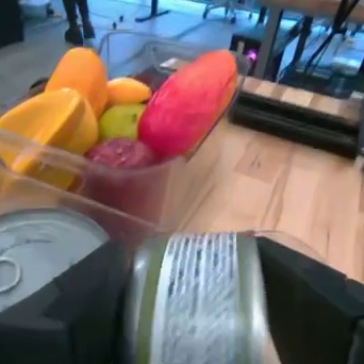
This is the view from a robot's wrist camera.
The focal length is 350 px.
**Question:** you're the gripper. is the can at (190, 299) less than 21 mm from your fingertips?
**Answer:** nope

